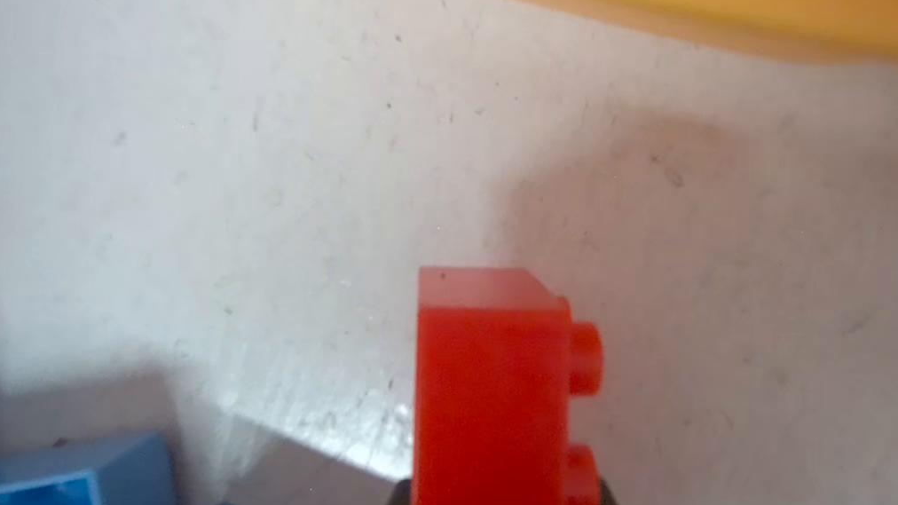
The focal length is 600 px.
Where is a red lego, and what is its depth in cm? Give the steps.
Position in the image: (507, 358)
Edges: (413, 487), (599, 491)
Span in the image = sqrt((599 - 413)^2 + (491 - 487)^2) = 186 px
Real span: about 2.4 cm
Distance = focal length * real span / span in the image = 600 * 2.4 / 186 = 7.7 cm
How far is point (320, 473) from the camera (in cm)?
12.9
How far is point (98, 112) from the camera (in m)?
0.14
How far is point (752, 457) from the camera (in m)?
0.12
